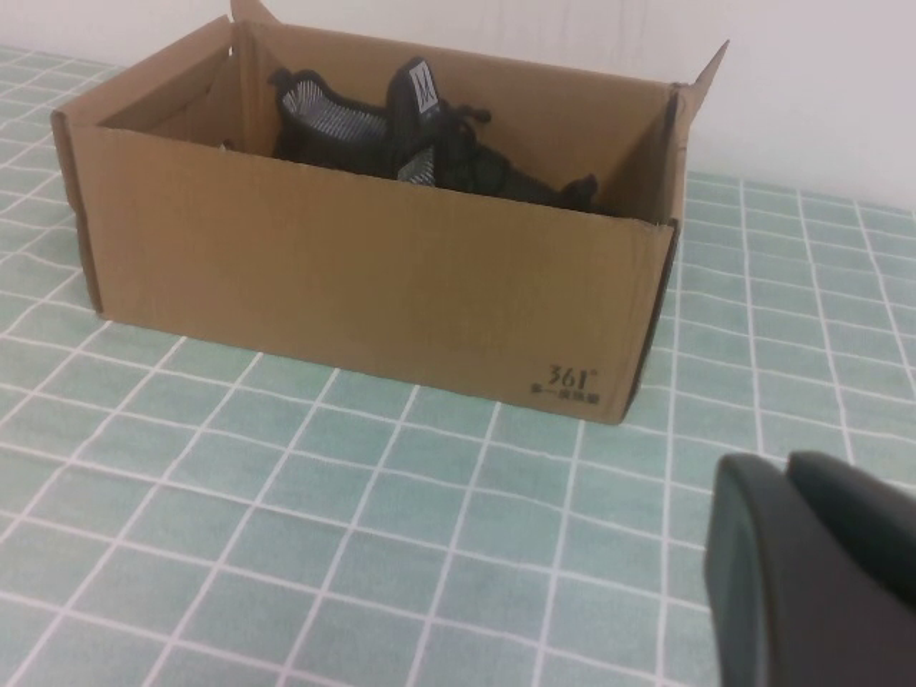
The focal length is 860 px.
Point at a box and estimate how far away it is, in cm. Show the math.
Location: (520, 304)
Endpoints: (59, 109), (675, 237)
Size in pixels = √((675 − 59)² + (237 − 109)²) = 629 px
Actual size ≈ 31.7 cm
Distance from the camera = focal length × actual size ÷ size in pixels = 860 × 31.7 ÷ 629 = 43.3 cm
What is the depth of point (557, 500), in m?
0.425
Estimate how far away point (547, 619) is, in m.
0.367
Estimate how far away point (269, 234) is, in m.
0.450
